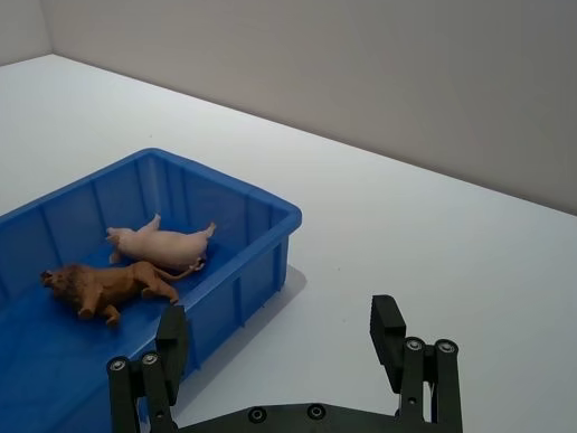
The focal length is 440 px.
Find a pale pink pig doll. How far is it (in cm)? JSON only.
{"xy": [177, 251], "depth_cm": 36.4}
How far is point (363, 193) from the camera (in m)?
0.49
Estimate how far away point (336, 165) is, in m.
0.54
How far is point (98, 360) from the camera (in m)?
0.31
